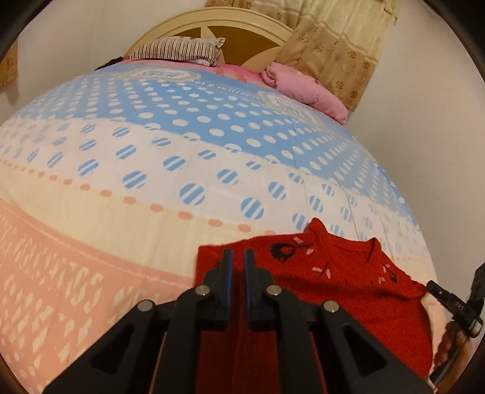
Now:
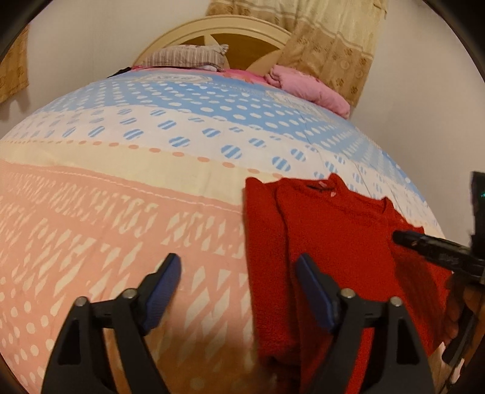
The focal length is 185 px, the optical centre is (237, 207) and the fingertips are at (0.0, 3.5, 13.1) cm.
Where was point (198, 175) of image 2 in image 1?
[147, 233]
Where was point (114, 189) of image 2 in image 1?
[62, 252]
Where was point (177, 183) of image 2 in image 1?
[123, 246]
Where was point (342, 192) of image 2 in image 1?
[322, 247]
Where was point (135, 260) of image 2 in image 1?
[88, 335]
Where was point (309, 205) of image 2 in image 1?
[277, 272]
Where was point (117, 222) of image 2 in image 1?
[68, 292]
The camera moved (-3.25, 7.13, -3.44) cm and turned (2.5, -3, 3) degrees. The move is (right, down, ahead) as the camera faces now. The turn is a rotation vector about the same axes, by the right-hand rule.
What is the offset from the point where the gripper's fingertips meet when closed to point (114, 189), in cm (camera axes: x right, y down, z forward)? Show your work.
Same point in image 1: (62, 252)
Lens distortion: too large to triangulate
Depth by eye ≈ 15.2 cm
Right of the camera ≈ -12.0 cm
Down from the camera ≈ -1.7 cm
Offset = (right, down, depth) - fingertips = (-12.0, -1.7, 15.2) - (0.0, 3.5, 13.1) = (-12.0, -5.2, 2.1) cm
Between the fingers? no
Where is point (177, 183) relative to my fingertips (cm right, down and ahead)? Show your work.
Same point in image 1: (123, 246)
Lens distortion: too large to triangulate
Depth by eye ≈ 18.0 cm
Right of the camera ≈ -6.0 cm
Down from the camera ≈ -2.4 cm
Offset = (right, down, depth) - fingertips = (-6.0, -2.4, 18.0) - (0.0, 3.5, 13.1) = (-6.0, -5.9, 4.9) cm
Between the fingers? no
